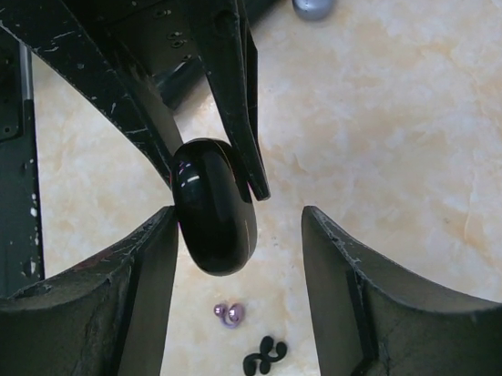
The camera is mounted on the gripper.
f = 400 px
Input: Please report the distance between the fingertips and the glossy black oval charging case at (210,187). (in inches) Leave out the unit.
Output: 0.6
